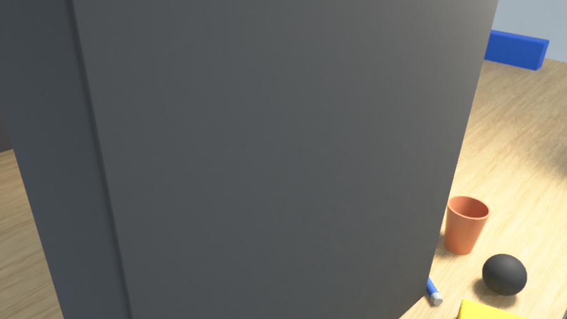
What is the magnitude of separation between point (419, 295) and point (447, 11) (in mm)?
413

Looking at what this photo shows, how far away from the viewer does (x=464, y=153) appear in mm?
1054

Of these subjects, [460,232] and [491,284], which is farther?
[460,232]

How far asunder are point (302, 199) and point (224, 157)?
0.315 feet

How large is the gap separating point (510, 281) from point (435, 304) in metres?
0.11

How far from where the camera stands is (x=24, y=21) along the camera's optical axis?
0.23 meters

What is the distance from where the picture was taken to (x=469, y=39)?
0.45 metres

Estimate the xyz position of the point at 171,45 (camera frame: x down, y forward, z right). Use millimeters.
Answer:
(-56, 225, -56)

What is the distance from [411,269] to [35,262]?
1.834 ft

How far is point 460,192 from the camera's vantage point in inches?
35.72

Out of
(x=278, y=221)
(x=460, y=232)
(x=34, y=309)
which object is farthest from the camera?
(x=460, y=232)

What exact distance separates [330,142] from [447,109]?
7.39 inches

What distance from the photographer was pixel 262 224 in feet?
1.09

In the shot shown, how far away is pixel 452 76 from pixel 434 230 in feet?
0.73

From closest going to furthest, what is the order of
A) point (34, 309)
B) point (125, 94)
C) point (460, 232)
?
point (125, 94), point (34, 309), point (460, 232)

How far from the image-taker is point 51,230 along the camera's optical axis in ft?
1.20

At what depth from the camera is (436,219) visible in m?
0.58

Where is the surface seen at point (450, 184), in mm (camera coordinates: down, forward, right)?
(31, 564, 209)

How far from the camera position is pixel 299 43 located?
0.939 ft

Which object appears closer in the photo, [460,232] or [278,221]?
[278,221]

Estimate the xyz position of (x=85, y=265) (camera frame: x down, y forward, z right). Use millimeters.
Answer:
(73, 312, -136)

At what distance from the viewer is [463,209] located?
29.84 inches

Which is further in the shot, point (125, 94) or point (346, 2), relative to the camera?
point (346, 2)
